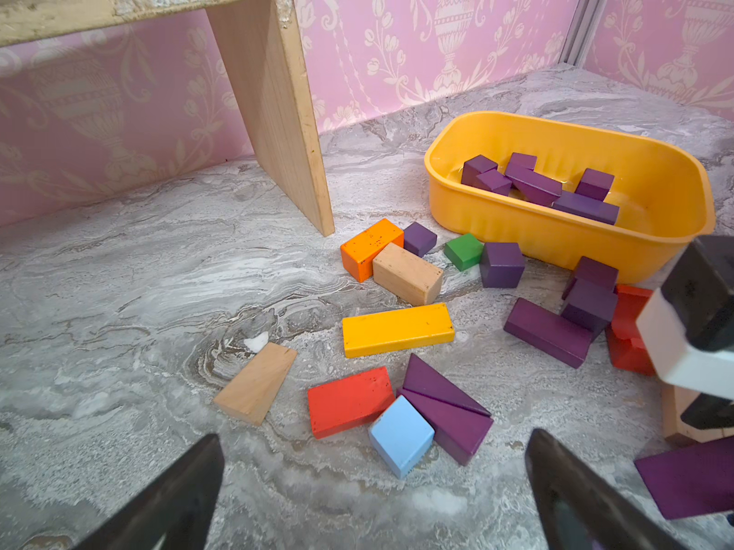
**Checking: how far is the surface at (431, 251) from my camera right now?
[1] 3 in
[2] 13 in
[3] 6 in**
2

**How far is the surface at (389, 317) from me, looking through this camera?
[1] 10 in
[2] 5 in**
1

**Which is closest to the camera between the surface at (34, 56) and the surface at (298, 331)?
[1] the surface at (34, 56)
[2] the surface at (298, 331)**
2

